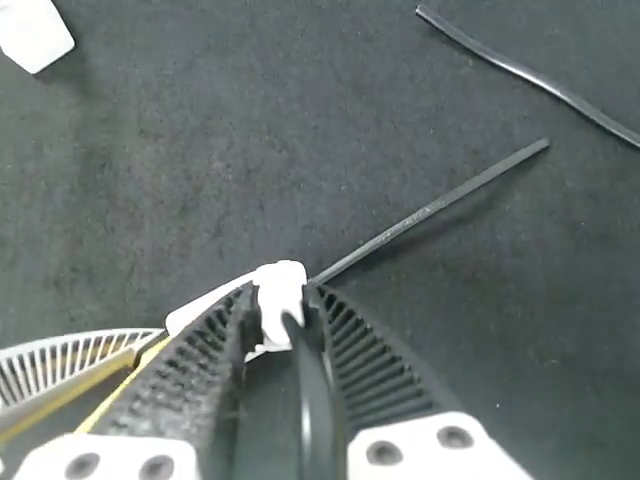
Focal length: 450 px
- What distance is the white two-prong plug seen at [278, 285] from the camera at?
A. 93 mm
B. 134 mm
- B.
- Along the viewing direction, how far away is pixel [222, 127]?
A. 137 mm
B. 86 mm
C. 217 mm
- C.
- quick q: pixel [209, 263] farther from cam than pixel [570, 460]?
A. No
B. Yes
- B.
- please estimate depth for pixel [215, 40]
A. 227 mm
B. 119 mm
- A.
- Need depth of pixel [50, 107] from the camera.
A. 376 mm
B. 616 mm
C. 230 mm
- C.
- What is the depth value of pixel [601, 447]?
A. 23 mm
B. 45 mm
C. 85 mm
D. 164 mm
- D.
